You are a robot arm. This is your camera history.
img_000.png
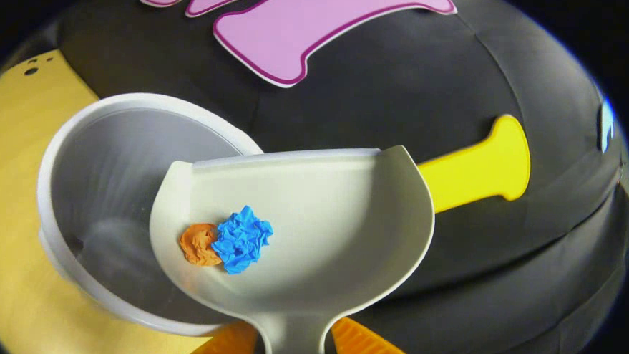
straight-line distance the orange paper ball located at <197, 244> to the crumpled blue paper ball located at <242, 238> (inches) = 1.4
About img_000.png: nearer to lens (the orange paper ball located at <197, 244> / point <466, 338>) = orange paper ball located at <197, 244>
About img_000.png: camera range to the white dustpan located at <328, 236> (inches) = 6.6
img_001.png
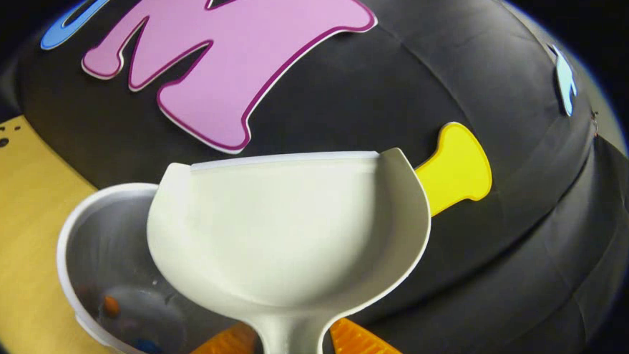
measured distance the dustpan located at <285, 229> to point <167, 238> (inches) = 3.5
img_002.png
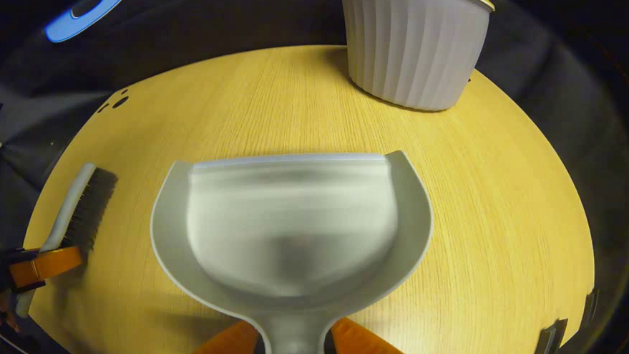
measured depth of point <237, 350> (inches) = 3.0
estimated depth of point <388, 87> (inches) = 9.8
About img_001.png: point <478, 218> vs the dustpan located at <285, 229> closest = dustpan located at <285, 229>
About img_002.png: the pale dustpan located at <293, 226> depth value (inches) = 6.8
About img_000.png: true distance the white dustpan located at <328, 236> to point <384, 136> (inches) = 7.0
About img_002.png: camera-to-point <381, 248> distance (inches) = 6.3
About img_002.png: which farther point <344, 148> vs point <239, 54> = point <239, 54>
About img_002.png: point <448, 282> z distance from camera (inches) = 5.4
